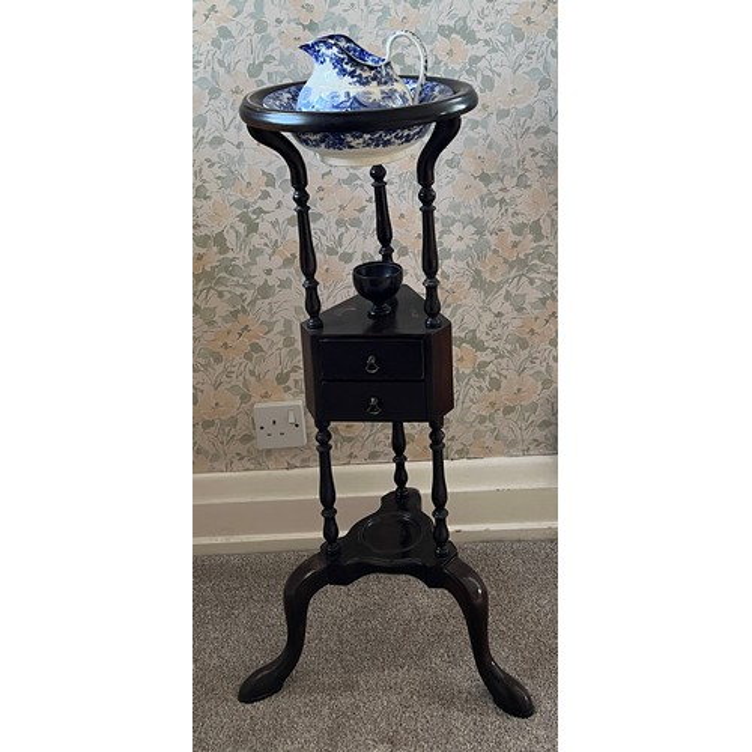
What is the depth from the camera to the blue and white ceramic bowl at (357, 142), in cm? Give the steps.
Edges: (262, 102), (450, 95)
True span parallel to the image plane ≈ 26.6 cm
Span in pixels = √((450 − 262)² + (102 − 95)²) = 188 px
Focal length ≈ 960 px
Depth = focal length × true span / span in pixels = 960 × 26.6 / 188 = 135.8 cm
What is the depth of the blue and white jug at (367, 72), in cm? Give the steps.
Edges: (302, 87), (425, 80)
True span parallel to the image plane ≈ 17.4 cm
Span in pixels = √((425 − 302)² + (87 − 80)²) = 123 px
Depth = focal length × true span / span in pixels = 960 × 17.4 / 123 = 135.8 cm
